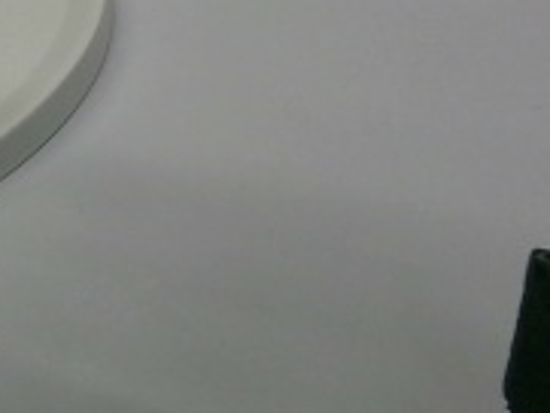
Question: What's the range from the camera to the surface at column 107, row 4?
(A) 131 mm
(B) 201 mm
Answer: (B) 201 mm

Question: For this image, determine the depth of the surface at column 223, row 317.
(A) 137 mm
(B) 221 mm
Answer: (A) 137 mm

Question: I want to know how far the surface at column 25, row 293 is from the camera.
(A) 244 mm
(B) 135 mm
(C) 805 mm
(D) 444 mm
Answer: (B) 135 mm

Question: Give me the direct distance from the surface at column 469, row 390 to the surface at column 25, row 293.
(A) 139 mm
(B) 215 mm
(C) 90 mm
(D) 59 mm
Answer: (C) 90 mm

